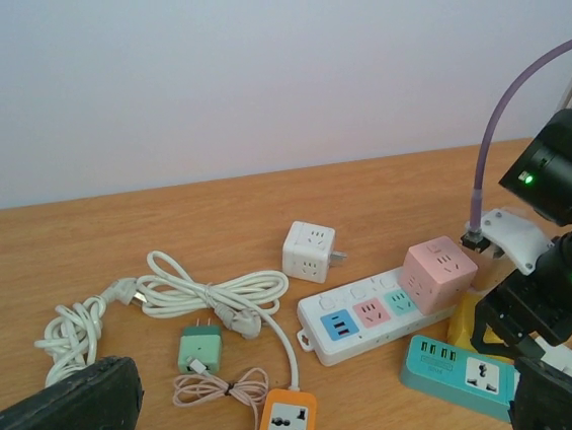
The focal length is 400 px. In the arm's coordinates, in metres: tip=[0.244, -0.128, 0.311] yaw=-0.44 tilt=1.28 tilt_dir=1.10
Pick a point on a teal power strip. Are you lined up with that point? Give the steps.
Teal power strip: pixel (478, 382)
Going straight down, the gripper lands: below the image
Offset right in the image ~ 0.183 m
Offset up in the image ~ 0.152 m
Image right, in the arm's axes = (cos(yaw), sin(yaw)) = (cos(-0.44), sin(-0.44)) = (0.905, -0.426)
Image up, in the arm's axes = (-sin(yaw), cos(yaw)) = (0.426, 0.905)
Move = offset right * image right + offset up * image up = 0.183 * (0.905, -0.426) + 0.152 * (0.426, 0.905) = (0.230, 0.060) m
Goal = tip + move = (0.244, -0.128) + (0.230, 0.060) = (0.474, -0.068) m
Distance to move = sqrt(0.230**2 + 0.060**2) = 0.238 m
Lined up (within 0.02 m)? 0.238 >= 0.02, so no
